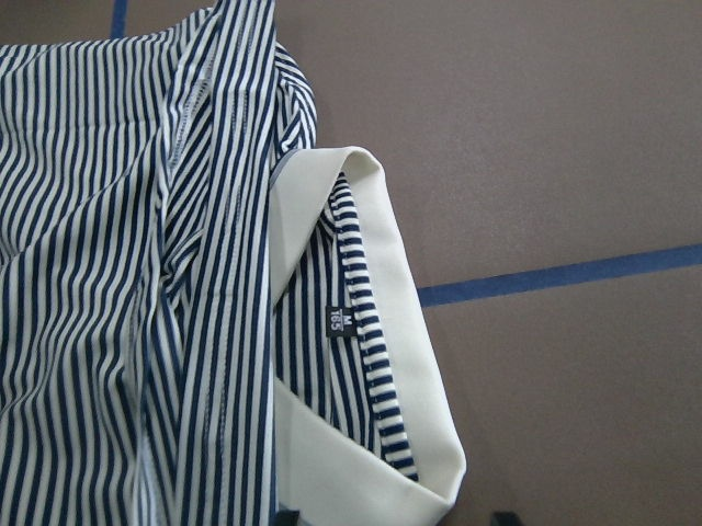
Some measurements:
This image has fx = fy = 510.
> Okay, the surface at (581, 328) versus the surface at (525, 119): which one's closer to the camera?
surface at (581, 328)
> How far away does the collar at pixel (422, 429) sit from the point where this was shot? In cm, please. Number only.
20.2
> What's the z-distance of the surface at (142, 472) from the camera? In cm, please. Number only.
20.9
> Could you check which is nearer to the camera, the surface at (384, 490) or the surface at (108, 220)?
surface at (384, 490)
> Does the surface at (309, 364) fall at a range of less than 42 cm from the camera? (Y/N)
Y
